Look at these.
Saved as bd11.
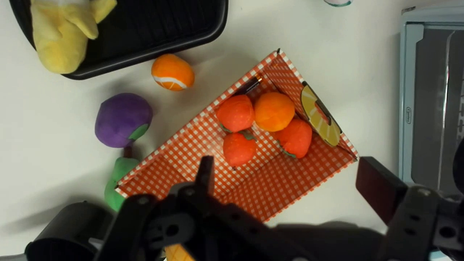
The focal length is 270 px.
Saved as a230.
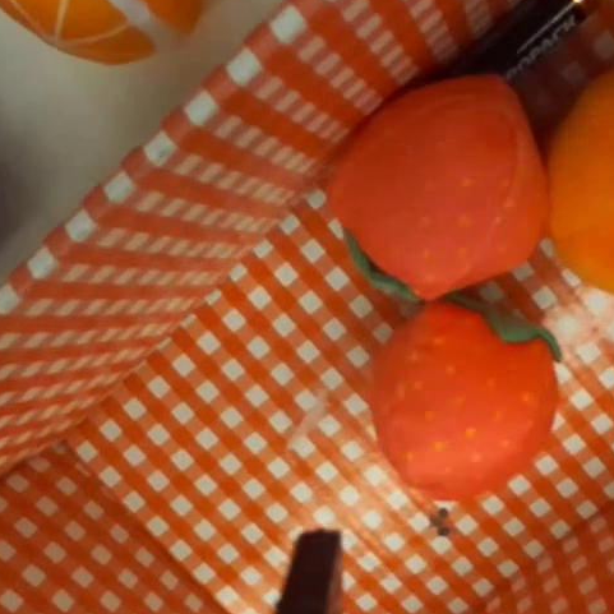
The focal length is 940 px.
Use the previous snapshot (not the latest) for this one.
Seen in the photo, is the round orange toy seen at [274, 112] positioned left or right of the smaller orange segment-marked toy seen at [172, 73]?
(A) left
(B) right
(B) right
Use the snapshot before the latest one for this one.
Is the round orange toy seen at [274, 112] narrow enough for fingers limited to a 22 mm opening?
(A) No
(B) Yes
(A) No
